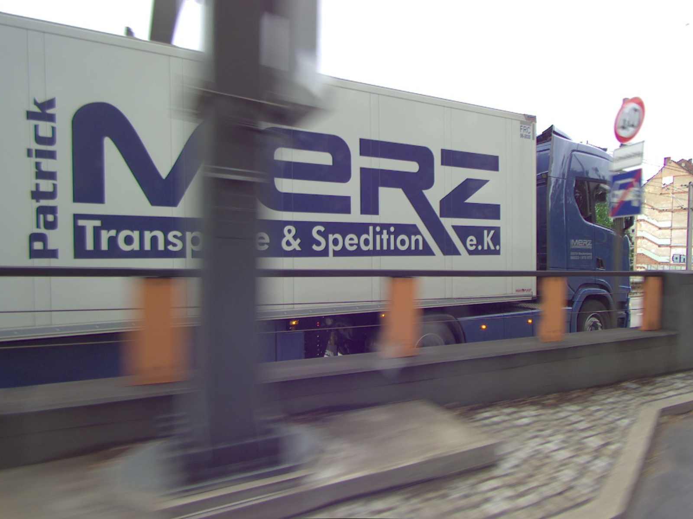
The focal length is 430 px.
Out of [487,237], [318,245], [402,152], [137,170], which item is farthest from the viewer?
[487,237]

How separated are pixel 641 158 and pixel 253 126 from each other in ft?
17.8

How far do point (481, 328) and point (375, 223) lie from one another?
94.7 inches

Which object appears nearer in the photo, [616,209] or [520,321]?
[616,209]

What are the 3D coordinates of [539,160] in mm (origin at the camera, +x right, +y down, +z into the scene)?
(3283, -1620, 7202)

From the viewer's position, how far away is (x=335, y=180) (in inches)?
208

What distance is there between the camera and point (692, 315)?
5.66m

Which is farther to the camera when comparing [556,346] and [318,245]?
[318,245]

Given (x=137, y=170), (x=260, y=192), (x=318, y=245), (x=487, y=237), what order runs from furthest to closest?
(x=487, y=237)
(x=318, y=245)
(x=137, y=170)
(x=260, y=192)

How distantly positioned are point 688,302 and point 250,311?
6060 mm

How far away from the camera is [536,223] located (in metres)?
7.11

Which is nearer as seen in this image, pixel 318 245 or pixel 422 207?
pixel 318 245

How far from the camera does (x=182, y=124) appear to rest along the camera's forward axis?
2327 mm

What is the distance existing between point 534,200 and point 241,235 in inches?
241

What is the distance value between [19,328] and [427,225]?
15.4 feet

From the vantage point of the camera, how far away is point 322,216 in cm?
524

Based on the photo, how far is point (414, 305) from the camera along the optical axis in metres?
3.79

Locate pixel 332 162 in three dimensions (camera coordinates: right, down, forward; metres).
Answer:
(-0.17, -1.16, 5.33)

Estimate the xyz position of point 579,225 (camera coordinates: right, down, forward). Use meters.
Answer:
(4.21, -0.59, 7.66)

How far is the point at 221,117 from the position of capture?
2186 mm

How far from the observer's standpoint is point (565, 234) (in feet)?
24.3

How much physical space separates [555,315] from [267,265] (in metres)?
3.68

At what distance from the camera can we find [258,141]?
2287 mm
